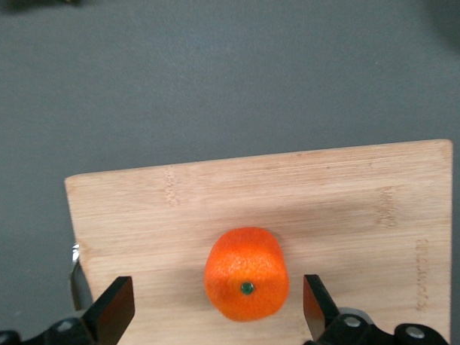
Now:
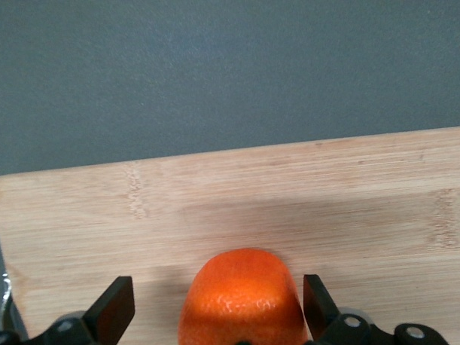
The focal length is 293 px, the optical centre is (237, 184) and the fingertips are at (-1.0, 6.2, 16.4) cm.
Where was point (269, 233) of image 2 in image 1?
[264, 217]
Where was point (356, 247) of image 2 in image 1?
[325, 227]
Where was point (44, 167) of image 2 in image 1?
[104, 169]
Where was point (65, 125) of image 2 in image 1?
[118, 139]
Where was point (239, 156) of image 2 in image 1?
[244, 162]
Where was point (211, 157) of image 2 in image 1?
[224, 163]
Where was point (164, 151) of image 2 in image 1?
[189, 158]
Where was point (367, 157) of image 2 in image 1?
[332, 163]
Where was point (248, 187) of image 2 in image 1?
[249, 184]
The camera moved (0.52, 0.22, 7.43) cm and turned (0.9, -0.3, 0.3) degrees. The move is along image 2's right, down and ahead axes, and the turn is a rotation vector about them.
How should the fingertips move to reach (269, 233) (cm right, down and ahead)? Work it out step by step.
Same point in image 1: (264, 217)
Lens distortion: small, but there's too little parallax to triangulate reliably
Depth by eye ≈ 17.7 cm
Right of the camera = (x - centre x) · depth / focal length = (269 - 237) · 17.7 / 293 = 1.9 cm
Down from the camera = (y - centre y) · depth / focal length = (233 - 184) · 17.7 / 293 = 3.0 cm
Offset = (right, down, depth) - fingertips = (1.9, 3.0, 17.7) - (-1.0, 6.2, 16.4) = (2.9, -3.2, 1.3) cm
If I closed now, would that point be between the fingertips? no
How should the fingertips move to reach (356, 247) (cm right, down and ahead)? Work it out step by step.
Same point in image 1: (325, 227)
Lens distortion: small
Without the rotation = (325, 227) rotated by (-0.9, 0.3, -0.3) degrees = (327, 231)
Parallax in x = 327 - 356 = -29 px
Pixels from centre = 327 - 237 = 90 px
Depth = (focal length · move right - pixels from centre · move ahead) / parallax = (293 · 0.52 - 90 · 7.43) / (-29) = (152.36 - 668.7) / (-29) = -516.34 / (-29) = 17.8 cm
Right of the camera = (x - centre x) · depth / focal length = (356 - 237) · 17.8 / 293 = 7.2 cm
Down from the camera = (y - centre y) · depth / focal length = (247 - 184) · 17.8 / 293 = 3.8 cm
Offset = (right, down, depth) - fingertips = (7.2, 3.8, 17.8) - (-1.0, 6.2, 16.4) = (8.2, -2.4, 1.4) cm
If I closed now, would that point be between the fingertips? no
